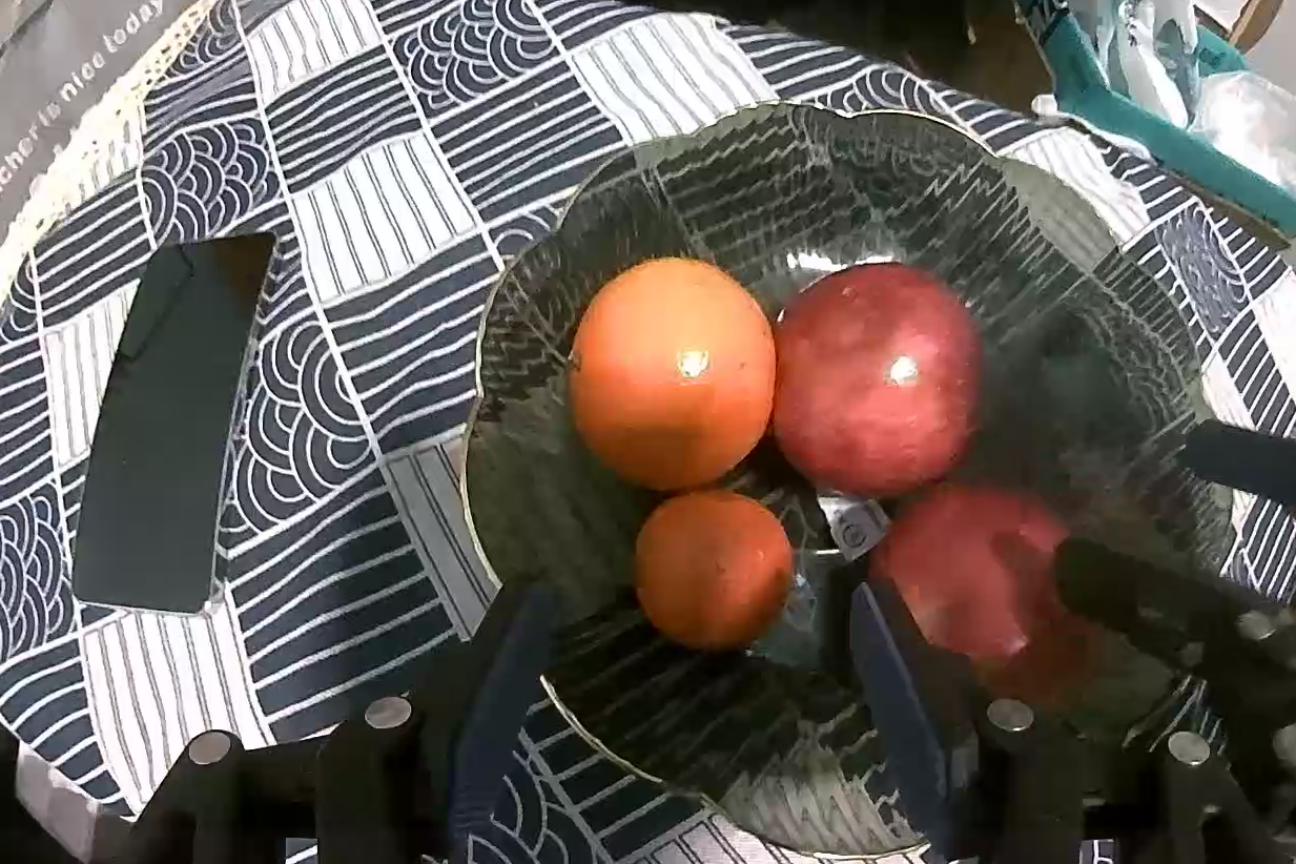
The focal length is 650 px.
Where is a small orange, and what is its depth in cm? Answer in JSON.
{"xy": [711, 567], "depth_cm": 15.5}
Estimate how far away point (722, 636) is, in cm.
15.8
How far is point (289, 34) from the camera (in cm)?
25.5
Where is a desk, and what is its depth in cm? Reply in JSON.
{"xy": [365, 299], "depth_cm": 22.1}
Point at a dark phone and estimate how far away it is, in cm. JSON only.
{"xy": [176, 428], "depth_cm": 18.2}
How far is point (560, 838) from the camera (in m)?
0.148
